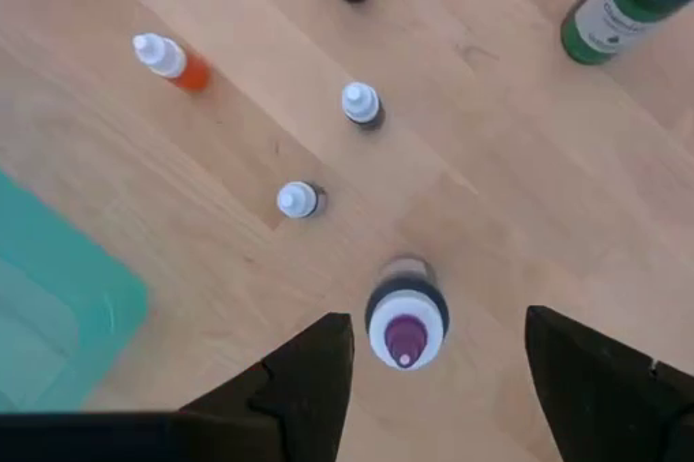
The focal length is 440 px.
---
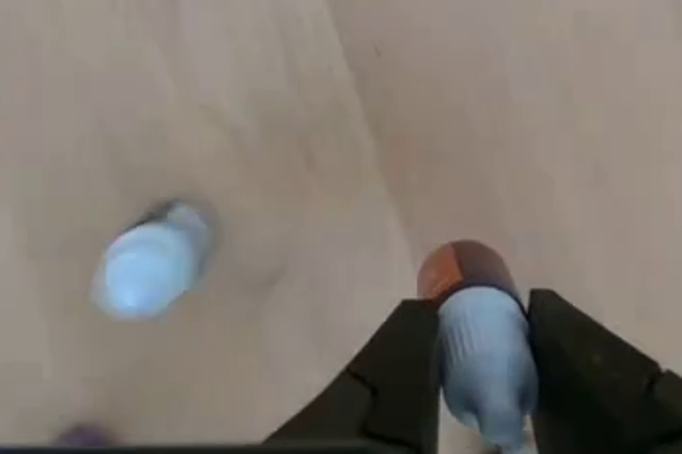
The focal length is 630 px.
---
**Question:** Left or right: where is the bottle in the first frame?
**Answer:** left

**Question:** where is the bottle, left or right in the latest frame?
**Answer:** right

